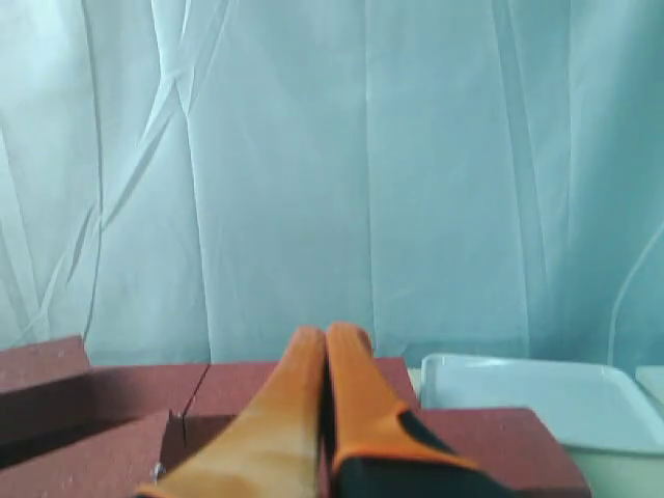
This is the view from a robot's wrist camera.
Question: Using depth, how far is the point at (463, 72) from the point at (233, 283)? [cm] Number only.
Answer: 43.3

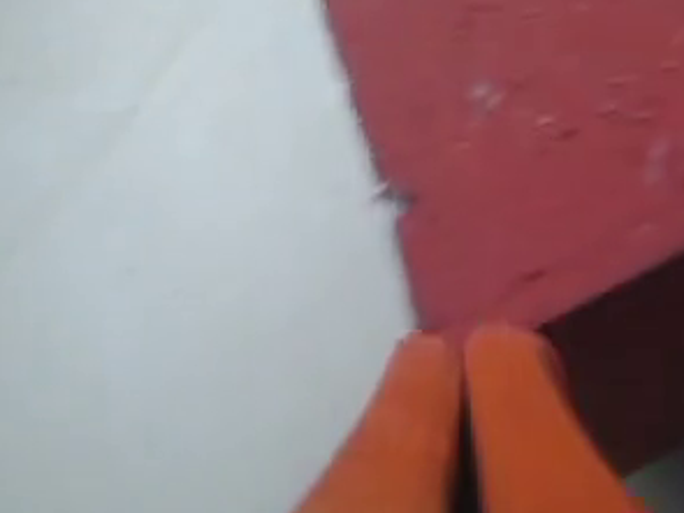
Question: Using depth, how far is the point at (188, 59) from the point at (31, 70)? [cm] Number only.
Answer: 4.5

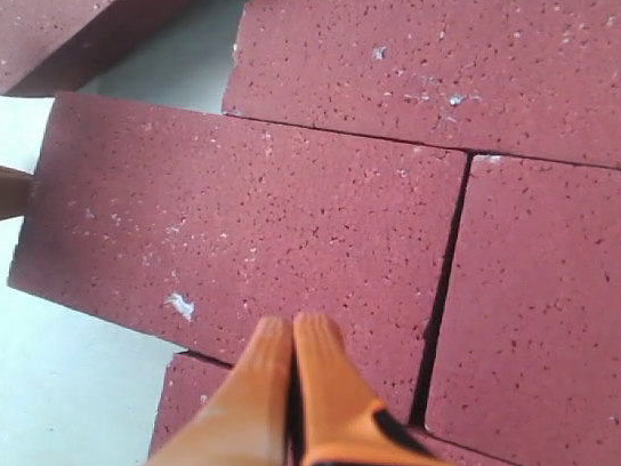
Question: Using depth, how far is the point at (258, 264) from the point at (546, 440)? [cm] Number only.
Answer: 14.1

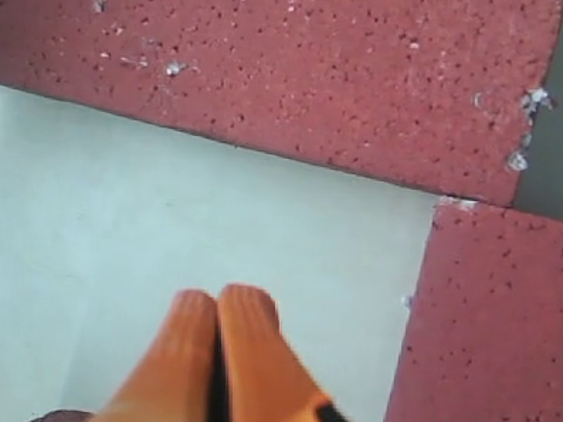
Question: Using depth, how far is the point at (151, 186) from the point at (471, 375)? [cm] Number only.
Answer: 15.3

